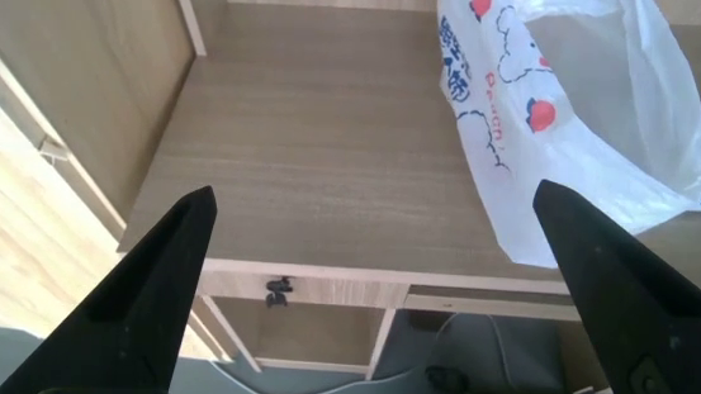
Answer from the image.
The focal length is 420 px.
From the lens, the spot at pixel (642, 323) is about 0.088 metres away.
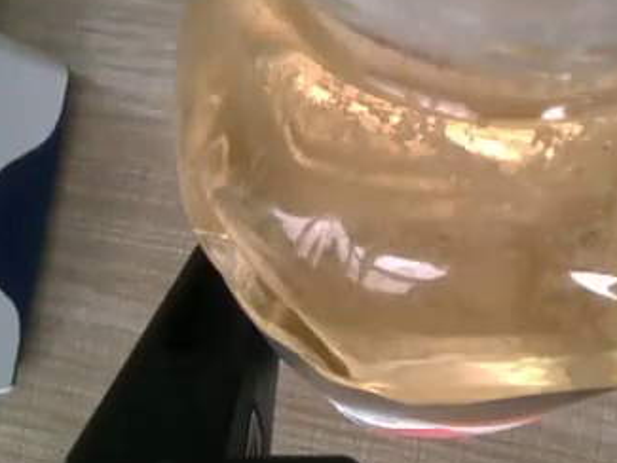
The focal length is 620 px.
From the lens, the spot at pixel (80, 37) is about 0.203 metres away.
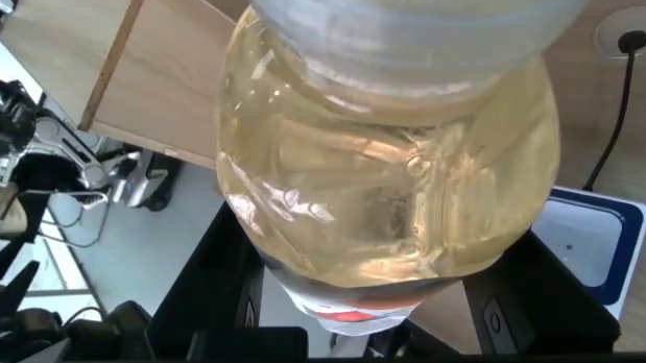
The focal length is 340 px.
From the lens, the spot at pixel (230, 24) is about 0.634 metres away.
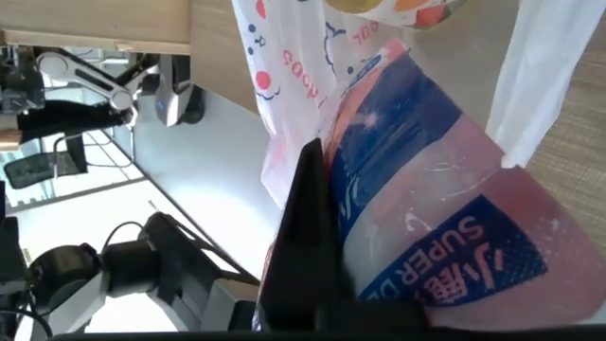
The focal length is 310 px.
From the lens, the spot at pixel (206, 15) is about 0.479 metres away.
